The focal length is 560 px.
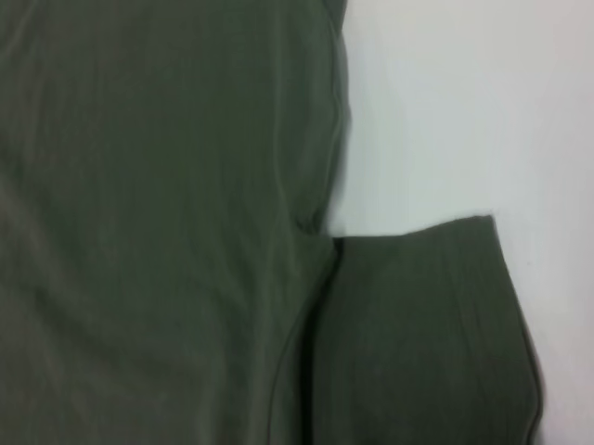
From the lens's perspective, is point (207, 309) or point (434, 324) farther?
point (207, 309)

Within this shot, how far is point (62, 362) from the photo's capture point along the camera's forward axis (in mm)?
285

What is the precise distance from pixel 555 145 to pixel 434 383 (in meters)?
0.106

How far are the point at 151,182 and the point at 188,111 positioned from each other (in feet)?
0.142

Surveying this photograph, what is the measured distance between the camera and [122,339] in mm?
275

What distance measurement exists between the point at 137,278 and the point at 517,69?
0.202 meters

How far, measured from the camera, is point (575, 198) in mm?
217

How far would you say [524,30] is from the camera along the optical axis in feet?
0.815

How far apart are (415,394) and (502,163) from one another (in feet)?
0.327

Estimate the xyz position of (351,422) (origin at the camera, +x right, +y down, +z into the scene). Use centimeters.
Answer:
(1.9, 7.7, 22.0)

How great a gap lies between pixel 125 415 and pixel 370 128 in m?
0.174

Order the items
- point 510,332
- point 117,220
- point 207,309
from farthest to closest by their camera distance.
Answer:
point 117,220 → point 207,309 → point 510,332

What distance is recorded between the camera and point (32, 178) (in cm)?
33.9

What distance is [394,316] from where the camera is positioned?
227mm

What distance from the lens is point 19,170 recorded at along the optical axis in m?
0.346

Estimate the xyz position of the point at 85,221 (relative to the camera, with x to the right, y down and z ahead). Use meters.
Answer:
(-0.119, -0.002, 0.311)

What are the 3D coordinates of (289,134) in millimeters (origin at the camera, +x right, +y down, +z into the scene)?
(-6, -43, 269)

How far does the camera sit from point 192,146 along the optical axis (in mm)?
298

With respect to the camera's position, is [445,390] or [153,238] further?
[153,238]

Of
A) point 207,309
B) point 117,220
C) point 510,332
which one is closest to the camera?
point 510,332

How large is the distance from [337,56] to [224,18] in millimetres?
79

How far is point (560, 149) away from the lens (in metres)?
0.225

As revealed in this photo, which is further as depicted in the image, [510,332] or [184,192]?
[184,192]
